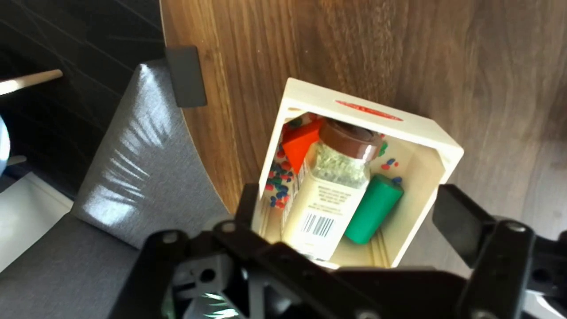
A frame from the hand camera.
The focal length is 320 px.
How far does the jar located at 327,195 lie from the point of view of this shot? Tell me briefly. It's 9.0 in away.
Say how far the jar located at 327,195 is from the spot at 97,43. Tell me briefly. Straight line: 56.1 in.
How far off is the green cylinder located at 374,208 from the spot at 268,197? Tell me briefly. About 4.0 in apart.
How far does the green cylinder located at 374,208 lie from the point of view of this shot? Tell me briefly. Around 11.4 in.
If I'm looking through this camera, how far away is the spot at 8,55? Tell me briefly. It's 53.8 in away.
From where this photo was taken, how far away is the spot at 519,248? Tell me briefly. Its depth is about 3.9 in.
